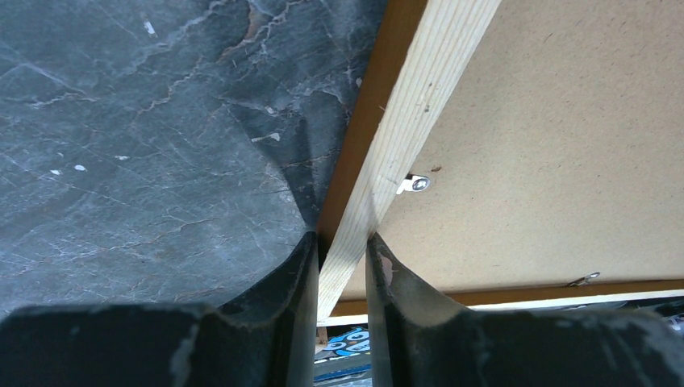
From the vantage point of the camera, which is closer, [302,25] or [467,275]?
[302,25]

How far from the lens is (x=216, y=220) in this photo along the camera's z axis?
5.45 inches

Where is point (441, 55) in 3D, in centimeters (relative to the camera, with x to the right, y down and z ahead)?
(2.2, -3.3, 8.1)

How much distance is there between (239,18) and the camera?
3.15 inches

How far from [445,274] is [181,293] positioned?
5.83 inches

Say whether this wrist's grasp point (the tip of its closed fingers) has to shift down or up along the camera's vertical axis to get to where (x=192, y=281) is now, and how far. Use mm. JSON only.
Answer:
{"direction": "down", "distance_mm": 26}

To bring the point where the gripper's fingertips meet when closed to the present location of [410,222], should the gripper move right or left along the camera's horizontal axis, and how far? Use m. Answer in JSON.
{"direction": "right", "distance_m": 0.030}

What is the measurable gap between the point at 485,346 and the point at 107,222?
0.463 ft

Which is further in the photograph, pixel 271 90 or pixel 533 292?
pixel 533 292

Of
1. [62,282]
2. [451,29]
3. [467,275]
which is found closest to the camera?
[451,29]

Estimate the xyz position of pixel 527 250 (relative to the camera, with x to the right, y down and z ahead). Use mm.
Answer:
(102, 32, 196)

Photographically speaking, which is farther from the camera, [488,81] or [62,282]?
[62,282]

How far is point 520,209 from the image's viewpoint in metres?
0.161

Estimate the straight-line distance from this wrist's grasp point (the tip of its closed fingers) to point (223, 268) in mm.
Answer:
65

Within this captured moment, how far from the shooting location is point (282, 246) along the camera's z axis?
0.162 meters

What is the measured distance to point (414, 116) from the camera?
9.3 cm

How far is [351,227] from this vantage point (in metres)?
0.125

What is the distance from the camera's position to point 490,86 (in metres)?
0.104

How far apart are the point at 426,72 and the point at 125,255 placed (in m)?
0.141

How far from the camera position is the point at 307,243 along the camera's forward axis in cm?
12.7

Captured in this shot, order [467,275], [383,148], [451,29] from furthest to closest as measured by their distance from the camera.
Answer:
[467,275], [383,148], [451,29]

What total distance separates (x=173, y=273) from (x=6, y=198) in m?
0.071

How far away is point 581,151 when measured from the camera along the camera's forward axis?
0.444 ft

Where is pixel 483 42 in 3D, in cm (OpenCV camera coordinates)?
(3.6, -4.0, 9.1)

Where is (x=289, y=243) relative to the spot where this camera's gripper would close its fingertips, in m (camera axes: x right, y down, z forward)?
(-0.025, 0.004, 0.012)

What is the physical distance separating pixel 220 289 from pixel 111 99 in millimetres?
122

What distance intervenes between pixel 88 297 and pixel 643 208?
0.940ft
